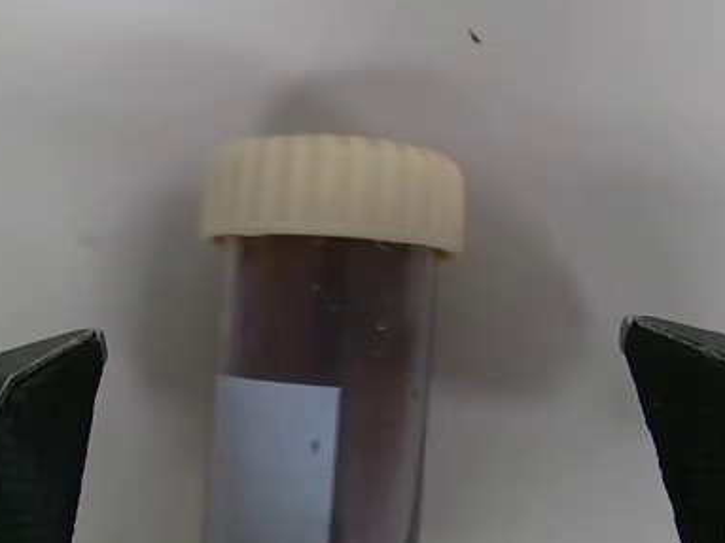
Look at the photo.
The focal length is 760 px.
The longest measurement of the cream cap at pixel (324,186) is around 0.03 m.
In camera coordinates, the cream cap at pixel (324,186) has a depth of 0.09 m.
